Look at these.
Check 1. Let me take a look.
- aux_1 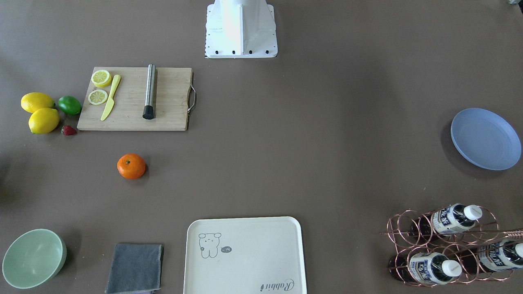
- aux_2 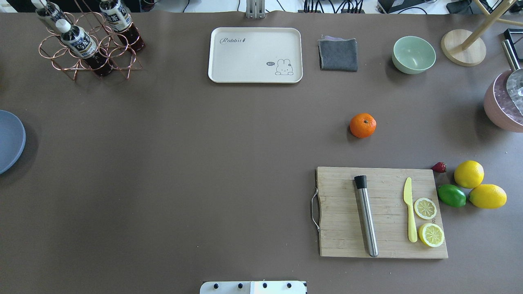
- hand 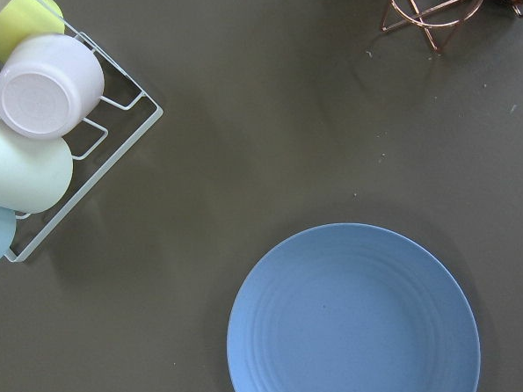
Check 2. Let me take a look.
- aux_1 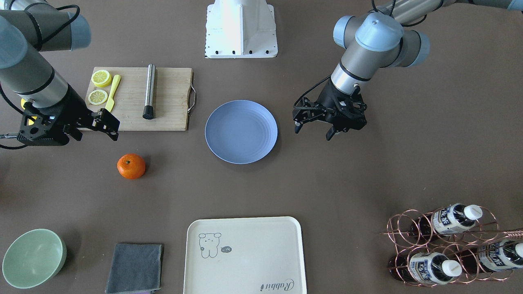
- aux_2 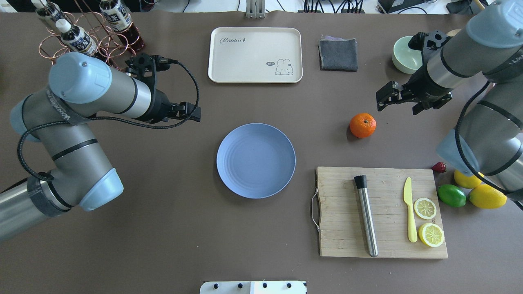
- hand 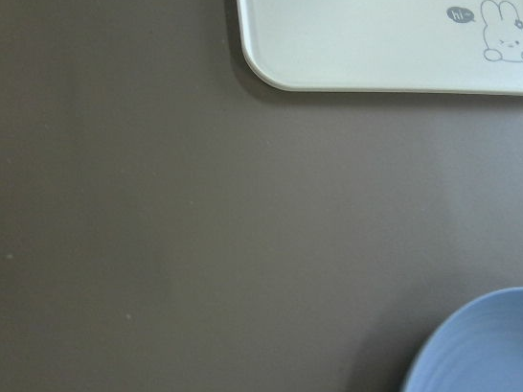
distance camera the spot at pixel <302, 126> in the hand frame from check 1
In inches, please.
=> Approx. 16.7 inches.
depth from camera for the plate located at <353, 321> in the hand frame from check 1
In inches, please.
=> Approx. 15.6 inches.
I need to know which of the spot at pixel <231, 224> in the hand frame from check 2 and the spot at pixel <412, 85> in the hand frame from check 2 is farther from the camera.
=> The spot at pixel <412, 85> in the hand frame from check 2.
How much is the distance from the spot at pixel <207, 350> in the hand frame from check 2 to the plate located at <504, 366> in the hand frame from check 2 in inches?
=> Approx. 8.0 inches.
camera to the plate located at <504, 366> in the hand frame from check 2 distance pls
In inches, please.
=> Approx. 11.8 inches.
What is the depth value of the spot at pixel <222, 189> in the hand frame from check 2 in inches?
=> Approx. 11.2 inches.
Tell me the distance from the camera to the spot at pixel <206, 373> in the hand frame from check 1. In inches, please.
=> Approx. 16.1 inches.
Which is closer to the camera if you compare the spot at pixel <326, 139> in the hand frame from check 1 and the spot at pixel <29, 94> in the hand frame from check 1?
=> The spot at pixel <29, 94> in the hand frame from check 1.
